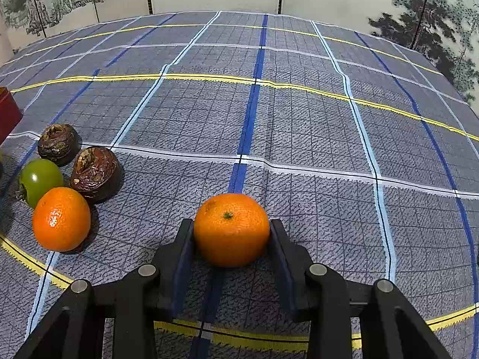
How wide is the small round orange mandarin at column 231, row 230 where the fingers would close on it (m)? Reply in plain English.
Around 0.036 m, I'd say.
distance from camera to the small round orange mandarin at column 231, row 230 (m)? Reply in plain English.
Depth: 0.100 m.
